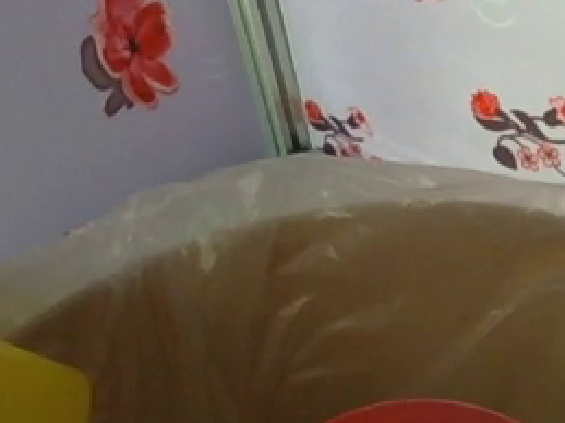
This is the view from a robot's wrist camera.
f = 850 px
how much further back is the point at (97, 175) compared to the point at (467, 22)
Round it.
Answer: 19 centimetres
Estimate, in the real 3D scene, the distance from the point at (481, 112) to the point at (280, 269). Round it.
Answer: 43 centimetres
Depth comparison between the point at (221, 11) and the point at (284, 166): which is farther?
Answer: The point at (221, 11)
Estimate how far from the lens the point at (280, 269) is. Round it.
Answer: 24 centimetres
